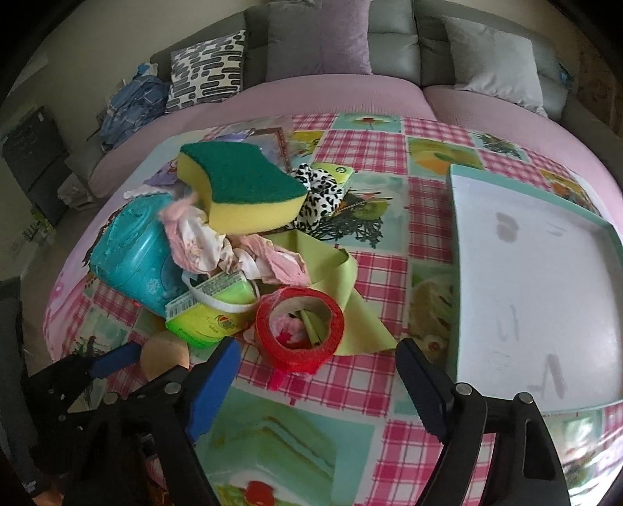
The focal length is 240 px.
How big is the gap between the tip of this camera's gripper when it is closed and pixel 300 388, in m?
0.044

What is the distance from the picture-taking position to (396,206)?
22.3 cm

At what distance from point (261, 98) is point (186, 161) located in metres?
0.608

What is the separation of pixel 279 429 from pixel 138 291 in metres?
0.133

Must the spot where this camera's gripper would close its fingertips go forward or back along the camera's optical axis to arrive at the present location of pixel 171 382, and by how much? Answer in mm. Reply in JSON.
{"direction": "back", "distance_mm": 56}

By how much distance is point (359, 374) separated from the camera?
146mm

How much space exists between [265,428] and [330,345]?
0.073 meters

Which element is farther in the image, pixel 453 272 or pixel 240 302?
pixel 453 272

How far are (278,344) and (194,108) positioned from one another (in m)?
1.090

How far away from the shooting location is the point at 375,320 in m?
0.156

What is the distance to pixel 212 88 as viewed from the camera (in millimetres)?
718

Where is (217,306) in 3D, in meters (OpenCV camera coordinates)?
(-0.060, 0.019, 0.137)

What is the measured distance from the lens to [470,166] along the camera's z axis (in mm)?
252

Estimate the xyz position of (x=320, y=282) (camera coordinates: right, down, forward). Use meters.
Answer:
(0.003, 0.006, 0.167)

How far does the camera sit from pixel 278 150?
0.245 metres

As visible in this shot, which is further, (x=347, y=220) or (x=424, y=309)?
(x=347, y=220)

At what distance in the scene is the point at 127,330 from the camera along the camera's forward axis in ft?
0.621

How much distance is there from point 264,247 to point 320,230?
86 millimetres

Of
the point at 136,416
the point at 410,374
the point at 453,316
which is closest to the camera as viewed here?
the point at 136,416

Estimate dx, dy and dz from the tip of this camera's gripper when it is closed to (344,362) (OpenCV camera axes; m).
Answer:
(0.018, 0.022, 0.023)

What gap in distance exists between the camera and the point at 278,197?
0.475 feet

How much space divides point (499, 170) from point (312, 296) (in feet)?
1.064

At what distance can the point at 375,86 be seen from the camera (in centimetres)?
51.5

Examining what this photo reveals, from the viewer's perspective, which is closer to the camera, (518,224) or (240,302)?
(240,302)

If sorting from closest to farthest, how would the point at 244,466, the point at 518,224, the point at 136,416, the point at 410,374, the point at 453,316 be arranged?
the point at 136,416, the point at 410,374, the point at 244,466, the point at 453,316, the point at 518,224

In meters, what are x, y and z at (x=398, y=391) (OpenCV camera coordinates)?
(0.053, 0.075, 0.135)

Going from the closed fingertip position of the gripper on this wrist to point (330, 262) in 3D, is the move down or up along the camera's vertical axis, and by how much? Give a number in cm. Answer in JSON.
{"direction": "up", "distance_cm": 4.5}
